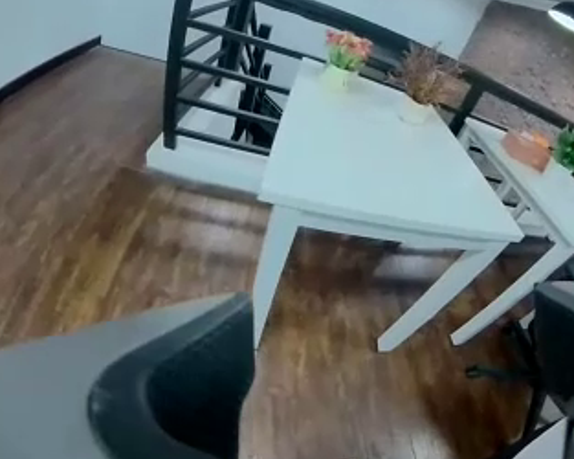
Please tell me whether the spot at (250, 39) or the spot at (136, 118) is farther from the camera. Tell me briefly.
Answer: Probably the spot at (136, 118).
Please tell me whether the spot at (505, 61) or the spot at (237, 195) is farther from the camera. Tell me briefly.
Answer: Probably the spot at (505, 61).
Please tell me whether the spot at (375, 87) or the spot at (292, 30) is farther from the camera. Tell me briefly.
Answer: Probably the spot at (292, 30).
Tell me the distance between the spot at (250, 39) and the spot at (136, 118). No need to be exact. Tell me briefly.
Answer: It comes to 1.1 m.
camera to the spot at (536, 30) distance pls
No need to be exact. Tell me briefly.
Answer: Approximately 3.0 m.
